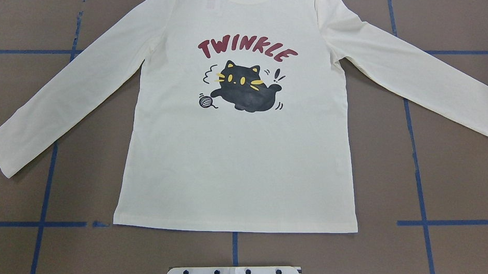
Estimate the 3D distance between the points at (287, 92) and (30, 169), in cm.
59.5
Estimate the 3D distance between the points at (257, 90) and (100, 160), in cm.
38.4
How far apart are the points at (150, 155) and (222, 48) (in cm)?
31.0
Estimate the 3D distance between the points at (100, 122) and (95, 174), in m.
0.12
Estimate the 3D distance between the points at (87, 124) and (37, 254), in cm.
27.6
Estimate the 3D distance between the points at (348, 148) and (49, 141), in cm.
66.7
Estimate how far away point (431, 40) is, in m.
0.92
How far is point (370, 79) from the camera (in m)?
0.87
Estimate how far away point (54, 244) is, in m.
0.74
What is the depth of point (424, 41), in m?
0.91
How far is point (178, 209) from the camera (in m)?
0.76
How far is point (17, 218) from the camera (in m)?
0.76
